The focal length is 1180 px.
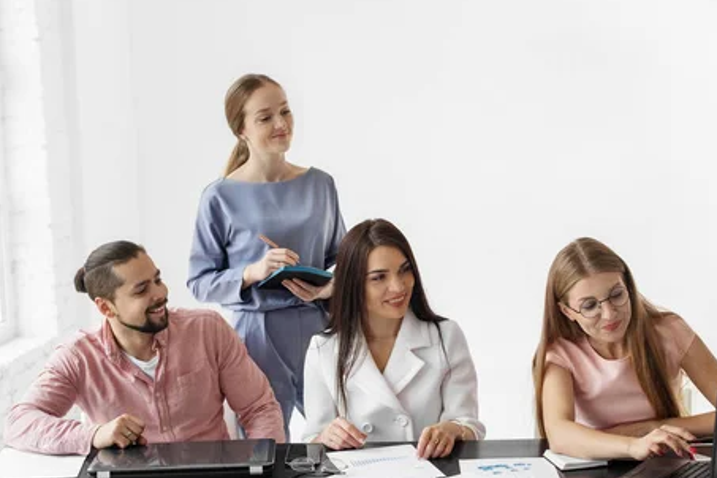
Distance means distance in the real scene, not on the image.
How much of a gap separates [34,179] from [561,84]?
2979 mm

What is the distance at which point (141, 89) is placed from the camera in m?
6.35

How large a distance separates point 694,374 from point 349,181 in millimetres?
3693

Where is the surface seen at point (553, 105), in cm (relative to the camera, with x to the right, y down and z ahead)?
(104, -72, 636)

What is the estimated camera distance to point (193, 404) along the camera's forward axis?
3.05 m

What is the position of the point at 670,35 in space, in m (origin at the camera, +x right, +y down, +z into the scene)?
(1.65, -1.08, 6.32)

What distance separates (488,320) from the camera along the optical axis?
6.48 metres

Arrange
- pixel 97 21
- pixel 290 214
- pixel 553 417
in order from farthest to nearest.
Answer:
pixel 97 21 → pixel 290 214 → pixel 553 417

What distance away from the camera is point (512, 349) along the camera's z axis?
21.2 feet

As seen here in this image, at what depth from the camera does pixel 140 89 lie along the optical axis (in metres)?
6.35

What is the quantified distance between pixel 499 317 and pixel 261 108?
10.6ft

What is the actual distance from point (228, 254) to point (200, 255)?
0.09 meters

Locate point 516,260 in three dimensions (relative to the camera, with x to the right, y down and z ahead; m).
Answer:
(0.86, 0.12, 6.44)

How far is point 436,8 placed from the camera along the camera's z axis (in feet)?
20.7

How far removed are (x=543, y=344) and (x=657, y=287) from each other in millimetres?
3715

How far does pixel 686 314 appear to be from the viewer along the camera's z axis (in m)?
6.41

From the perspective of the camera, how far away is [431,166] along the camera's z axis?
642 centimetres

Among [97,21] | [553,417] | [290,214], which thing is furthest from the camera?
[97,21]

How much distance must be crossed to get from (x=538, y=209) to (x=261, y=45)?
174 cm

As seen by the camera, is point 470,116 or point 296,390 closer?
point 296,390

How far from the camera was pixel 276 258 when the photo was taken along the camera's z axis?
3455 millimetres

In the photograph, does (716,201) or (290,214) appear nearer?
(290,214)

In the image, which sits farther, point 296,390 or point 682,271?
point 682,271
